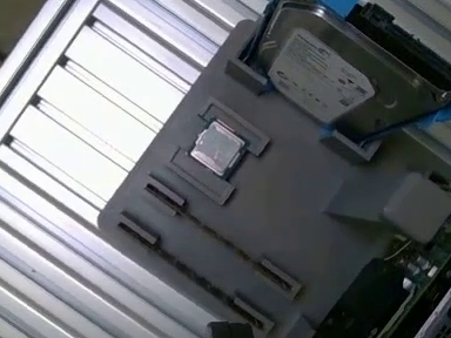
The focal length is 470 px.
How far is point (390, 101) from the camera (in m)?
0.26
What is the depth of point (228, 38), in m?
0.37
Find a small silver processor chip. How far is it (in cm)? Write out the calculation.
Location: (217, 147)
Edges: (199, 135), (237, 161)
Size in the image = √((237 − 199)² + (161 − 135)²) = 46 px
Real size ≈ 3.5 cm
Depth = focal length × real size ÷ size in the image = 470 × 3.5 ÷ 46 = 35.8 cm
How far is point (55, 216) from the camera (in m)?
0.38
